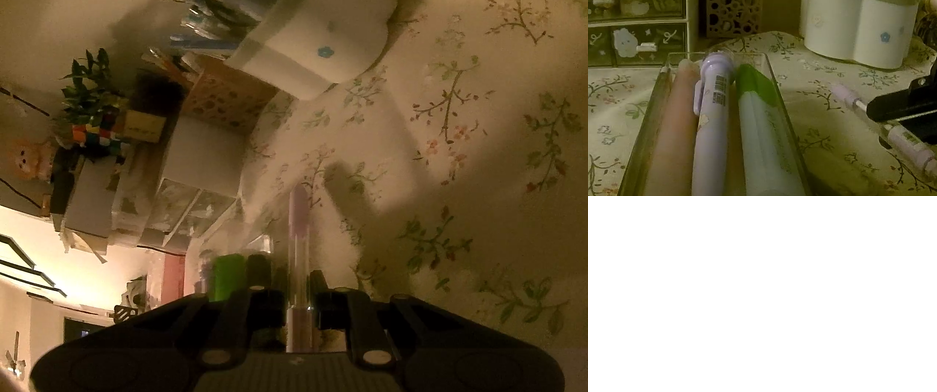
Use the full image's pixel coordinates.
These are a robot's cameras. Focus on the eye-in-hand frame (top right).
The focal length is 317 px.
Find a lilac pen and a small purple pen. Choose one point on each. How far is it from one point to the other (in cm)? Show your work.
Lilac pen: pixel (709, 138), depth ≈ 12.6 cm
Small purple pen: pixel (908, 141), depth ≈ 14.1 cm
Difference across the image ≈ 10.1 cm
Depth difference = 14.1 - 12.6 = 1.5 cm
Distance = √(difference across the image² + depth difference²) = √(10.1² + 1.5²) = 10.2 cm
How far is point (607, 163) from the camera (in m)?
0.19
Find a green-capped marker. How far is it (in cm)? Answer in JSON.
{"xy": [766, 143], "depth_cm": 13.0}
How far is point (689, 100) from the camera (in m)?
0.16
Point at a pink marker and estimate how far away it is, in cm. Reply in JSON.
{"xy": [671, 143], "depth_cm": 12.8}
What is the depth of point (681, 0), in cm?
26.9
